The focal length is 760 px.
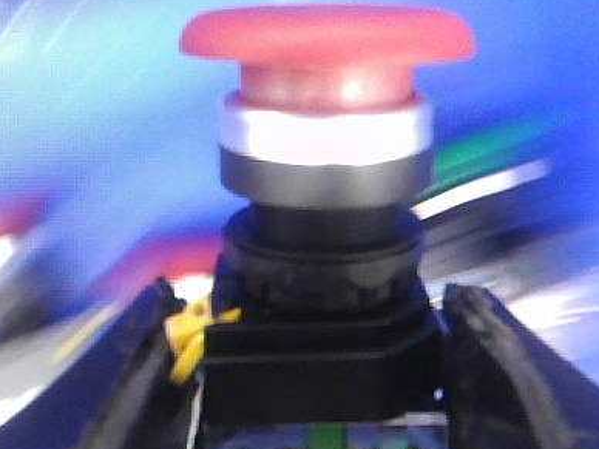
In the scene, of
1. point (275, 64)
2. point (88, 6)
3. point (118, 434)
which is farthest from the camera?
point (88, 6)

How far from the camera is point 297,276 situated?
104 millimetres

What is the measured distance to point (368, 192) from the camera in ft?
0.335

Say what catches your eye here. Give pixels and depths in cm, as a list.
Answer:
- red button [328,39]: 9.6 cm

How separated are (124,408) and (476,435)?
0.119ft

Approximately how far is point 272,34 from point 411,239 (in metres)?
0.035

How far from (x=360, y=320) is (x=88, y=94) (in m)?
0.176

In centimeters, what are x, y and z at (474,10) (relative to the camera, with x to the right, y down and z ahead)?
(6.1, -7.5, 26.1)

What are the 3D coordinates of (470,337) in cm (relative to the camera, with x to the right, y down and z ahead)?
(2.1, 1.4, 9.6)

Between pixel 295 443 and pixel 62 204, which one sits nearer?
pixel 295 443

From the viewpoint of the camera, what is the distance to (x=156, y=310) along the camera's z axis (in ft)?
0.339

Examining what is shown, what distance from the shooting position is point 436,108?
262 mm

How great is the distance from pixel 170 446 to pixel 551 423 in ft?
0.123

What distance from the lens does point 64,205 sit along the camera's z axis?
25.2cm

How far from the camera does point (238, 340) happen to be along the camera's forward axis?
0.334 feet

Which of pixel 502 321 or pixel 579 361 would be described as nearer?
pixel 502 321

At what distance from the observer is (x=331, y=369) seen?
0.328 feet

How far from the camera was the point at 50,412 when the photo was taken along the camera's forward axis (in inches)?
3.13
